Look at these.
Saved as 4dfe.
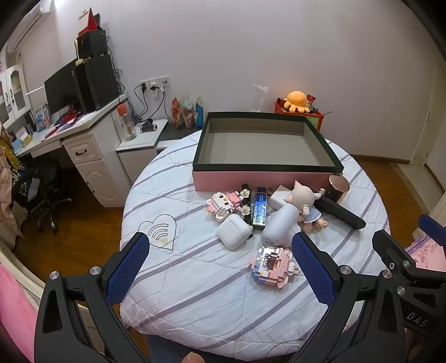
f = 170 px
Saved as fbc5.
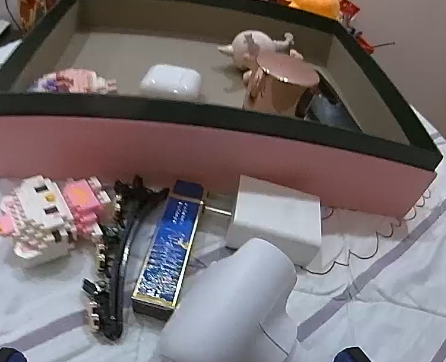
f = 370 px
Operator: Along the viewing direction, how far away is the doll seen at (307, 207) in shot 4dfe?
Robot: Roughly 22.5 cm
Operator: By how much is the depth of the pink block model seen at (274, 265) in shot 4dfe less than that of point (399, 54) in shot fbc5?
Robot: 113.4 cm
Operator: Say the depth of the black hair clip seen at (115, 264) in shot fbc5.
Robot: Roughly 16.2 cm
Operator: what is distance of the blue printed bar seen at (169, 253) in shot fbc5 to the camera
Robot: Roughly 17.1 cm
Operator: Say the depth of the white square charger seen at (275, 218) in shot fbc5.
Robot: Roughly 19.4 cm
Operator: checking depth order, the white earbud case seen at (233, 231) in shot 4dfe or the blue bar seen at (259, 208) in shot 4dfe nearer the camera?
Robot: The white earbud case
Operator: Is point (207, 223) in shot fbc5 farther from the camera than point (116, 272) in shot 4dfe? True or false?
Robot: True
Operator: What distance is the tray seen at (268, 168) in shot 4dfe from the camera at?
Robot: Roughly 27.6 cm
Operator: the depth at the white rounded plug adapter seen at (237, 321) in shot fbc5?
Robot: Roughly 12.1 cm
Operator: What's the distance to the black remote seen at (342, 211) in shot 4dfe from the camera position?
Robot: Roughly 22.5 cm
